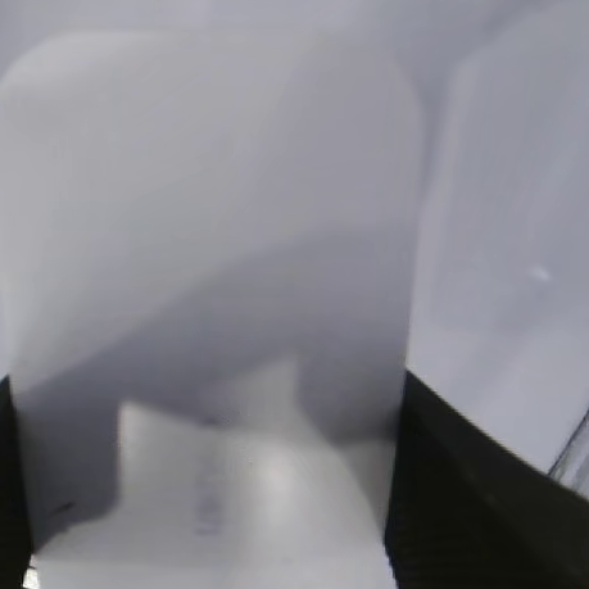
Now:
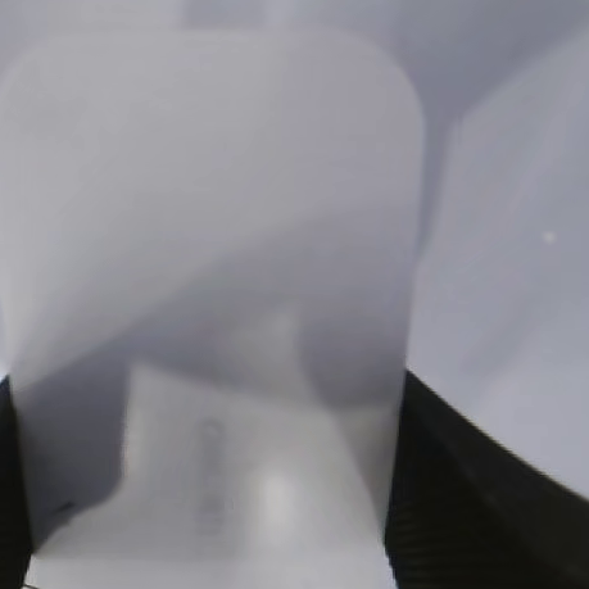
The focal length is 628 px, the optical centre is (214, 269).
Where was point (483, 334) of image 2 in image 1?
[438, 318]
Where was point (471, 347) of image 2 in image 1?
[429, 330]
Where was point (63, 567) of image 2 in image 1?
moved
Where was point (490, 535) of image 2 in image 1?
on the gripper
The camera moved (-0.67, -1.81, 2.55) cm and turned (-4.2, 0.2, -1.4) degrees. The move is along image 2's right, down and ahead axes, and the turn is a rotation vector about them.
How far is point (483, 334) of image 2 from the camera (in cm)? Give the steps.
In image 1: (438, 318)
Lens distortion: small
Without the rotation = (438, 318) rotated by (4.2, -0.2, 1.4) degrees = (434, 277)
Parallax in y = 277 - 334 = -57 px
Pixels from centre = 277 - 269 = 8 px
Depth = (focal length · move down - pixels from centre · move ahead) / parallax = (628 · (-1.81) - 8 · 2.55) / (-57) = (-1136.68 - 20.4) / (-57) = -1157.08 / (-57) = 20.3 cm
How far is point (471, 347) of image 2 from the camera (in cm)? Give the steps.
In image 1: (429, 330)
Lens distortion: small
Without the rotation = (429, 330) rotated by (4.2, -0.2, 1.4) degrees = (425, 289)
Parallax in y = 289 - 347 = -58 px
Pixels from centre = 289 - 269 = 20 px
Depth = (focal length · move down - pixels from centre · move ahead) / parallax = (628 · (-1.81) - 20 · 2.55) / (-58) = (-1136.68 - 51) / (-58) = -1187.68 / (-58) = 20.5 cm
